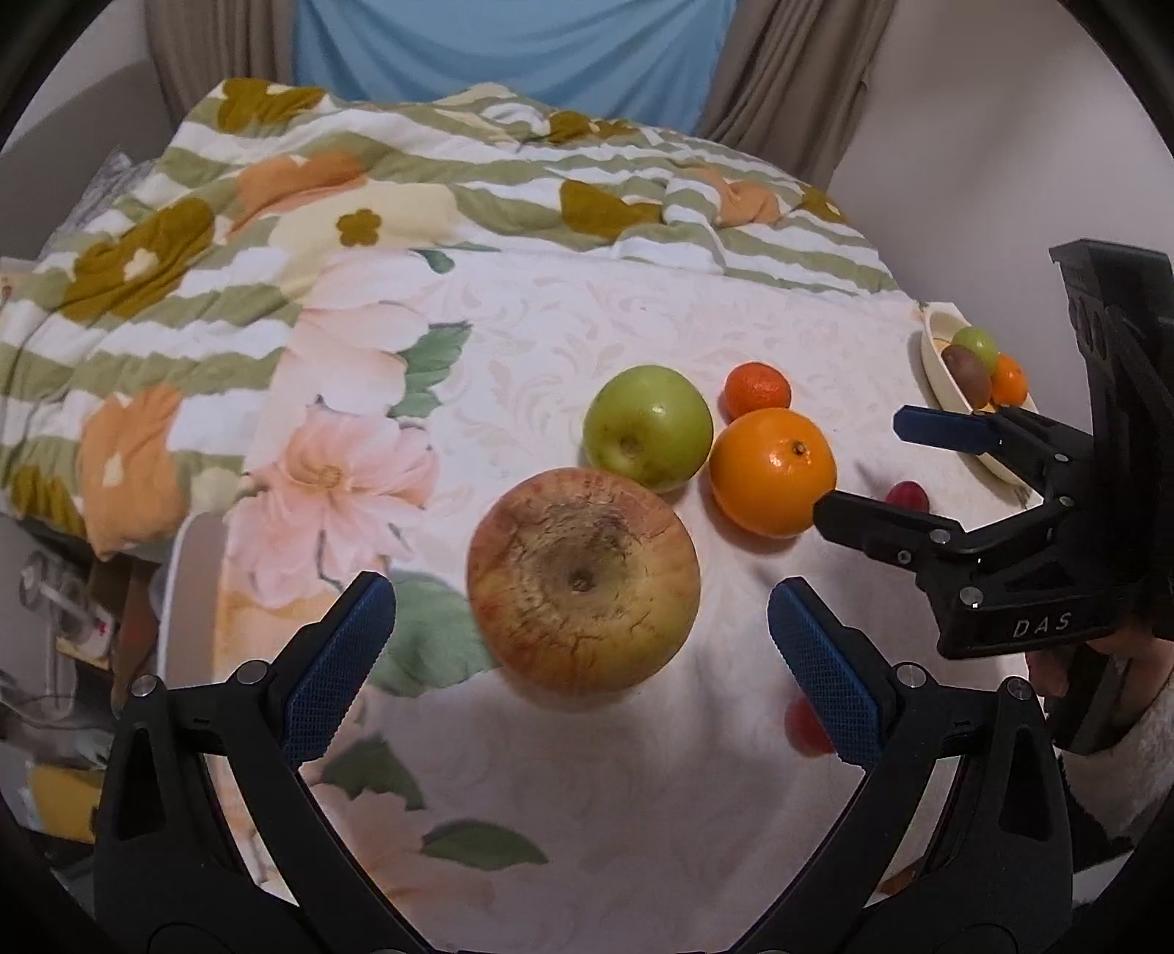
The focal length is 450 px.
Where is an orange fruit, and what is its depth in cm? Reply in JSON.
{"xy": [772, 461], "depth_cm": 16.8}
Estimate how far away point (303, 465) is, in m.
0.174
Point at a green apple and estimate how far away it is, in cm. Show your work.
Pixel: (650, 425)
Edge pixels: (593, 401), (709, 449)
Size in pixels = √((709 − 593)² + (449 − 401)²) = 126 px
Physical size ≈ 5.0 cm
Distance = focal length × physical size ÷ size in pixels = 450 × 5.0 ÷ 126 = 17.9 cm
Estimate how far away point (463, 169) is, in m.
0.645
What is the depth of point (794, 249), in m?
0.765
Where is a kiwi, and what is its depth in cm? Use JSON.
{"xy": [963, 365], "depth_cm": 26.7}
